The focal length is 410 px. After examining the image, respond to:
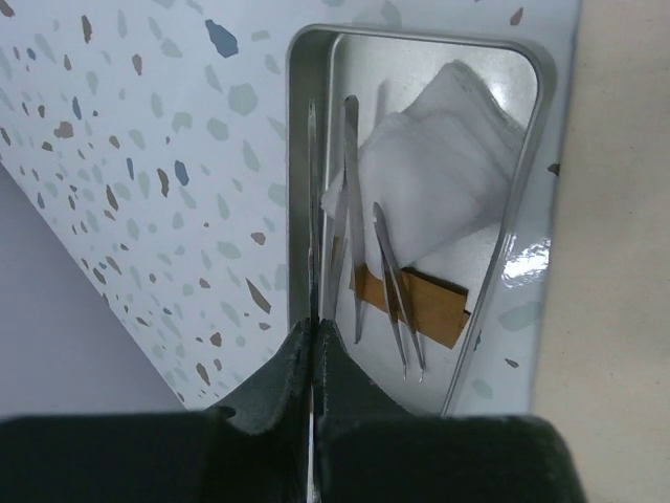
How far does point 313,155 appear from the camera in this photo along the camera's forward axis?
0.593 ft

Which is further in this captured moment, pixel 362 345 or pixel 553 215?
pixel 362 345

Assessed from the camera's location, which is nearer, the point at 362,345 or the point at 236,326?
the point at 362,345

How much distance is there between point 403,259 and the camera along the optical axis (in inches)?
7.07

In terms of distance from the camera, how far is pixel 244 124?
205 mm

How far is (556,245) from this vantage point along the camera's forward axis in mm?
149

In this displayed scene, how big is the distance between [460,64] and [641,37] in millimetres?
51

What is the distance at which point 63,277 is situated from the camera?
16.70 inches

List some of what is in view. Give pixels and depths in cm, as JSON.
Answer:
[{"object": "thin silver instrument", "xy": [313, 210], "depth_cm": 19.5}, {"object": "tray", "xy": [418, 41], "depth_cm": 14.5}, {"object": "brown card", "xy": [433, 307], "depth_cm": 19.0}]

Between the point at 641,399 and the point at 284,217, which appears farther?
the point at 284,217

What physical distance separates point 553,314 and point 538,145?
0.067m

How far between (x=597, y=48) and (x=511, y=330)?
11.0 cm

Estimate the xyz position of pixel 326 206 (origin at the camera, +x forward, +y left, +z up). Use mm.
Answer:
(191, 7, 22)

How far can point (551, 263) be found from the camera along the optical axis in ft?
0.501

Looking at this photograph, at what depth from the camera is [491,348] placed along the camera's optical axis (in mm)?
186

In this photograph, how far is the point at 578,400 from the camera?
17.2 centimetres

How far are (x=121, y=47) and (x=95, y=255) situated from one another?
0.677ft

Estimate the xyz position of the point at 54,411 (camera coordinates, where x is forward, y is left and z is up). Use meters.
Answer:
(0.379, 0.269, -0.147)
